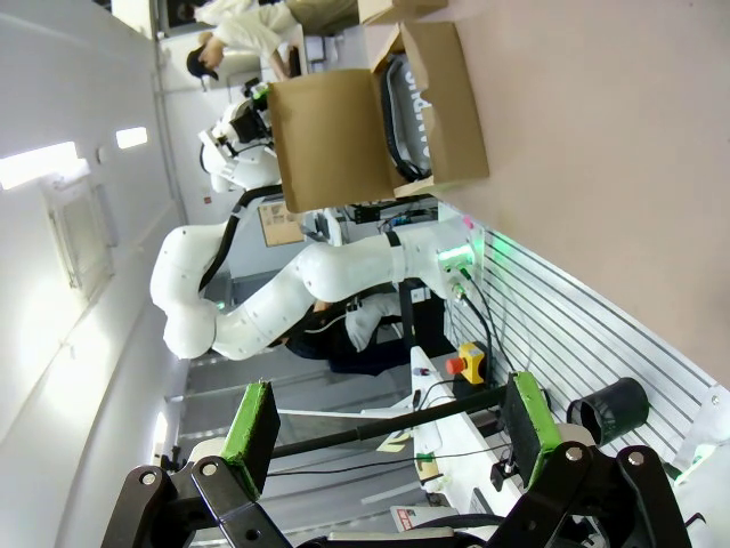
- Pixel <59, 260> vs pixel <593, 418>: is the first one nearer the camera? Return a boolean.
- False
- Depth comparison between pixel <456, 164> and pixel <319, 109>: which is farther?
- Pixel <319, 109>.
- What distance is there between pixel <67, 373> and pixel <319, 109>?
- 2.35m.
- Could you tell me how far apart pixel <593, 418> and pixel <428, 200> really are?
- 2.22m.
- depth check: pixel <248, 276> vs pixel <428, 200>, which is farther
- Pixel <248, 276>.
- camera to pixel <67, 373> distance pls
- 2.03m.
- How far apart are pixel <248, 276> and pixel <456, 164> in real space, point to point?
- 5.70m.
